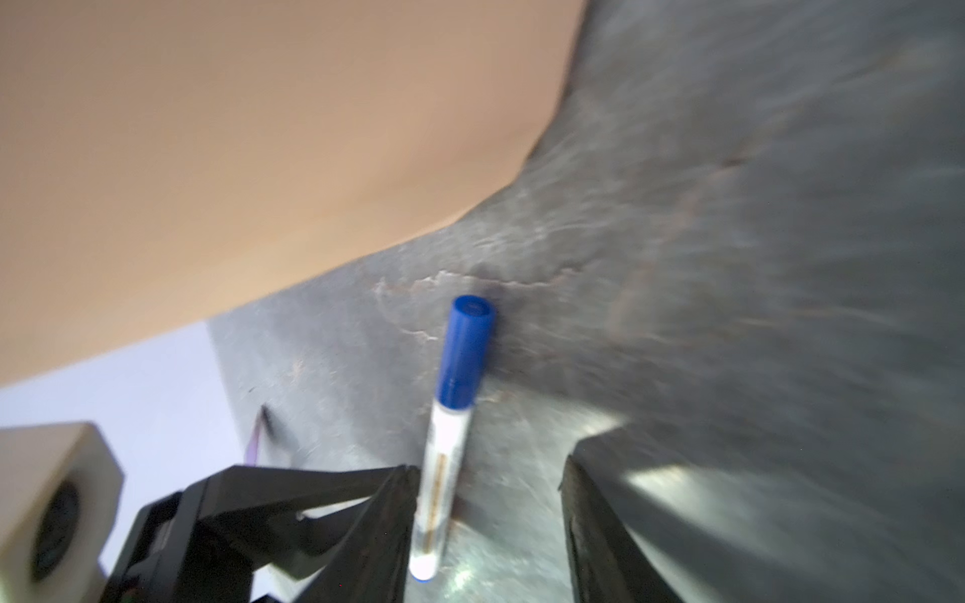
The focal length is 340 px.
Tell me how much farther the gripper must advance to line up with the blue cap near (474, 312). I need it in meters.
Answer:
0.025 meters from the fingertips.
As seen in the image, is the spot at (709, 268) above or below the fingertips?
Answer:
In the image, the spot at (709, 268) is above the fingertips.
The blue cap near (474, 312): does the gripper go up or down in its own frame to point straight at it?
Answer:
Move the gripper up.
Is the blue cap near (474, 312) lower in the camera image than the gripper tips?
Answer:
No.
